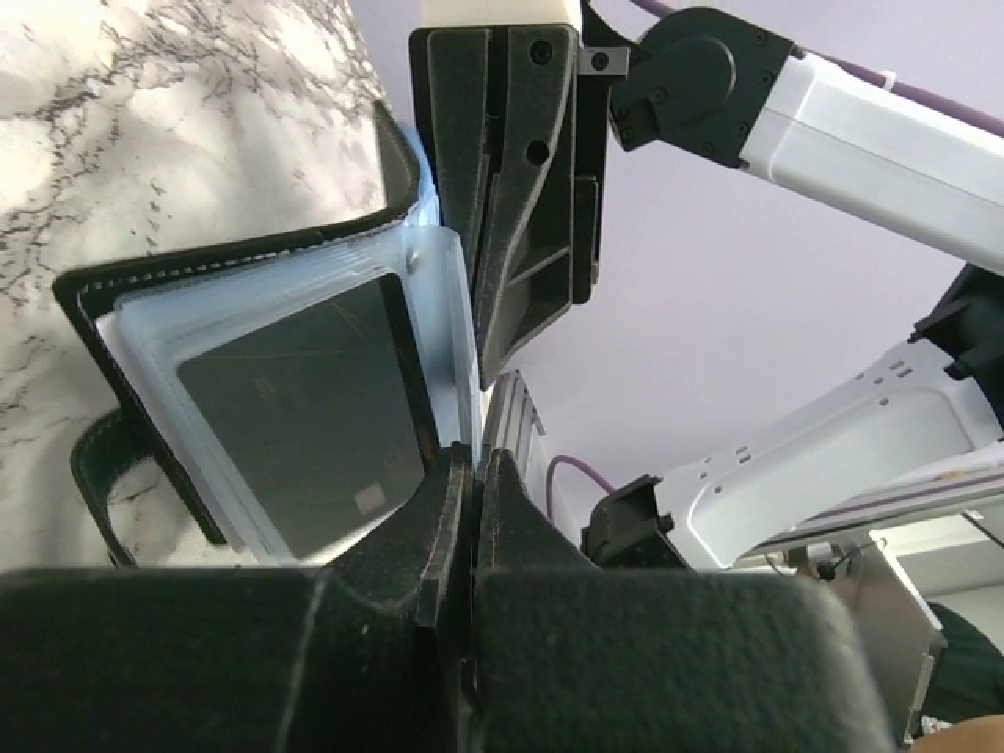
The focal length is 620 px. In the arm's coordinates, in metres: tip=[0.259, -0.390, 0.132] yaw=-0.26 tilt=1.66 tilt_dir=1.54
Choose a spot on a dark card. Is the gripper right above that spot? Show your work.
Dark card: pixel (316, 400)
Where the gripper would land: (253, 531)
Gap right in the picture ≈ -0.022 m, after correcting for the viewing angle (in raw pixels, the point is right of the landing spot)
Gap up in the picture ≈ 0.017 m
Picture right, in the arm's axes = (cos(yaw), sin(yaw)) = (cos(-0.26), sin(-0.26)) = (0.966, -0.257)
Picture up, in the arm's axes = (-sin(yaw), cos(yaw)) = (0.257, 0.966)
Move = gap right · picture right + gap up · picture up = -0.022 · (0.966, -0.257) + 0.017 · (0.257, 0.966) = (-0.017, 0.022) m
Target = tip + move = (0.259, -0.390) + (-0.017, 0.022) = (0.242, -0.368) m
Length of the move = √((-0.017)² + 0.022²) = 0.028 m
Lined up (within 0.02 m)? 0.028 ≥ 0.02, so no
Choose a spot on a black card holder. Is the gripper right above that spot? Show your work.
Black card holder: pixel (120, 440)
Where the gripper would land: (253, 531)
Gap right in the picture ≈ -0.023 m
Gap up in the picture ≈ 0.033 m
Picture right, in the arm's axes = (cos(yaw), sin(yaw)) = (cos(-0.26), sin(-0.26)) = (0.966, -0.257)
Picture up, in the arm's axes = (-sin(yaw), cos(yaw)) = (0.257, 0.966)
Move = gap right · picture right + gap up · picture up = -0.023 · (0.966, -0.257) + 0.033 · (0.257, 0.966) = (-0.014, 0.038) m
Target = tip + move = (0.259, -0.390) + (-0.014, 0.038) = (0.245, -0.352) m
Length of the move = √((-0.014)² + 0.038²) = 0.040 m
Lined up (within 0.02 m)? 0.040 ≥ 0.02, so no
